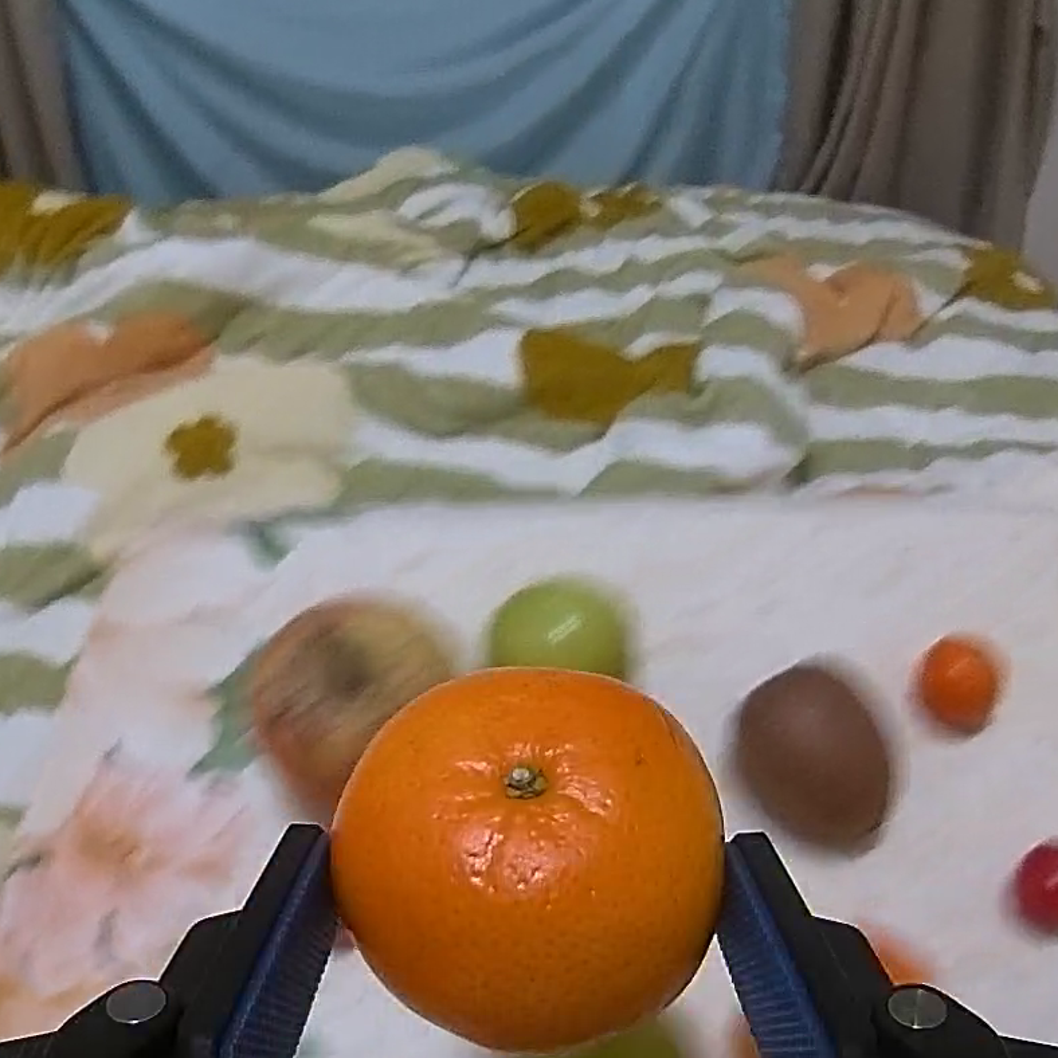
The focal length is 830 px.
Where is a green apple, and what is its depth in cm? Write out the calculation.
Position in the image: (561, 620)
Edges: (493, 617), (630, 631)
Apparent span = sqrt((630 - 493)^2 + (631 - 617)^2) = 138 px
Real span: about 4.6 cm
Depth = focal length * real span / apparent span = 830 * 4.6 / 138 = 27.7 cm
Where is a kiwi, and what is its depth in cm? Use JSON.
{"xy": [815, 760], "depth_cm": 24.9}
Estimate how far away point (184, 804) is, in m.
0.281
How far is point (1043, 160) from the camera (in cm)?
105.0
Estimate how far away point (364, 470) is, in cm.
70.4
